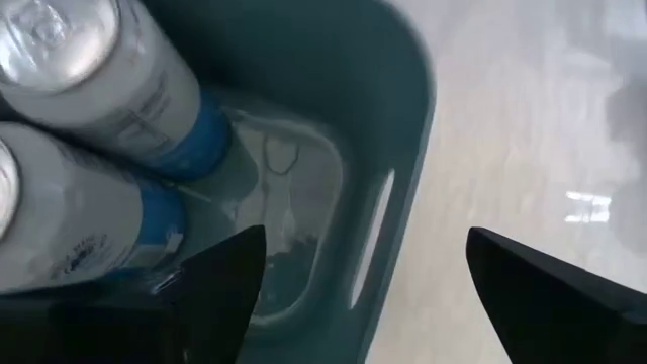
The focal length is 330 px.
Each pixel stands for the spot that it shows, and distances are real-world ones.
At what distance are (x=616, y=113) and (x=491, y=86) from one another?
0.107m

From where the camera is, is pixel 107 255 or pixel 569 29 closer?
pixel 107 255

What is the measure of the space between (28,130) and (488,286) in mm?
168

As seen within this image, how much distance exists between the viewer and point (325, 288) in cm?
21.7

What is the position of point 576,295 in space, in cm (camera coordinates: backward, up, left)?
(-6.2, -2.1, -4.8)

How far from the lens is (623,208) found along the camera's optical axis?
24.6 centimetres

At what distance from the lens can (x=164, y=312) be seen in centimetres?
5.5

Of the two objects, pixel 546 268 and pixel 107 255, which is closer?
pixel 546 268

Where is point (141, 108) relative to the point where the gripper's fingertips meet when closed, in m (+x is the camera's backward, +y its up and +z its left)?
(-0.031, 0.052, 0.090)

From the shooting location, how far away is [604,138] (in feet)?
0.857

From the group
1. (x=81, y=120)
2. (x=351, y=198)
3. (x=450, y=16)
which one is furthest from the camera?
(x=450, y=16)

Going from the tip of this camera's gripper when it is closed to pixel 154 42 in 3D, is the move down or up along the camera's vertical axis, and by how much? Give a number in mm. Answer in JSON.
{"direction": "up", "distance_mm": 78}

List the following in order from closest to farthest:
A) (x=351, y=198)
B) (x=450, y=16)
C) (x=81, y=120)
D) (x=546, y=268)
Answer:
1. (x=546, y=268)
2. (x=81, y=120)
3. (x=351, y=198)
4. (x=450, y=16)

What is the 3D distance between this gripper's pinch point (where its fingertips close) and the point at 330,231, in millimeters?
116

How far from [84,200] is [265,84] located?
5.05 inches

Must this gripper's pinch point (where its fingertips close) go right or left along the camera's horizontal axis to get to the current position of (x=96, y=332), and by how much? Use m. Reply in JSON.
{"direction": "left", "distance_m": 0.039}

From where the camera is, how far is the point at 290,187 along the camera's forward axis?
9.09 inches

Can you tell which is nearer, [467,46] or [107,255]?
[107,255]

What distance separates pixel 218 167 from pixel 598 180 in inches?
11.45

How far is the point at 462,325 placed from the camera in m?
0.231

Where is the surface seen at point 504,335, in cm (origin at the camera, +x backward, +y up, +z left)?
(-8.4, -3.9, -4.6)

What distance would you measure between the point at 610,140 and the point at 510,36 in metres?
0.117

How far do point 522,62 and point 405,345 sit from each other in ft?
0.800

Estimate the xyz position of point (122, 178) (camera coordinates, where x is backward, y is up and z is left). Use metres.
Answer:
(-0.158, 0.003, 0.099)

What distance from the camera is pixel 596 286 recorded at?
6.5 cm

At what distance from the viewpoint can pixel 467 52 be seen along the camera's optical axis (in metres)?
0.269

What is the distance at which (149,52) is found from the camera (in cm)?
13.3
